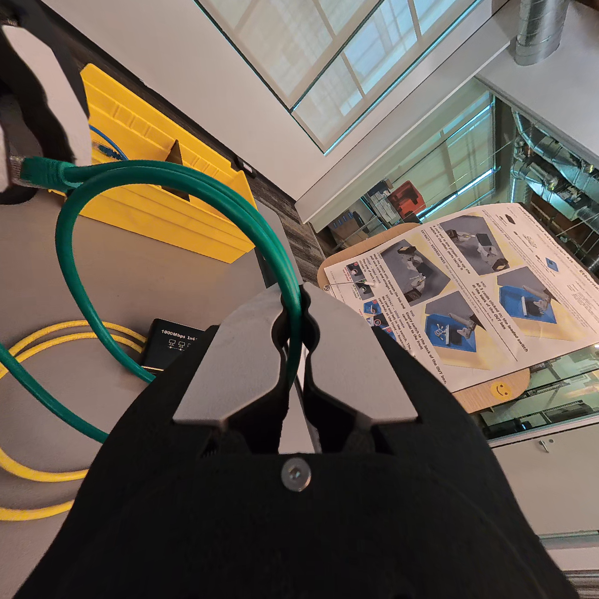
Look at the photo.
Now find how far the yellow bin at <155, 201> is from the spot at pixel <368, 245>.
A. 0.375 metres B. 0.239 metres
A
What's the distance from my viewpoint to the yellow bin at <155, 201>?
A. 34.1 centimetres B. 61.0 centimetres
A
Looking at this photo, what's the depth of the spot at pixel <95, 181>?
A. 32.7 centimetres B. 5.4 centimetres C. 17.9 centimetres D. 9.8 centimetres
D
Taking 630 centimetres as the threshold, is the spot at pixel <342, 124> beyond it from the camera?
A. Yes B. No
B
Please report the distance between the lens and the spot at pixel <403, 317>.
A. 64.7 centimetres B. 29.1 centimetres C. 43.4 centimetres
C
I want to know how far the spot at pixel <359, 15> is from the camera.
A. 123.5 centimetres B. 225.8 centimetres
B
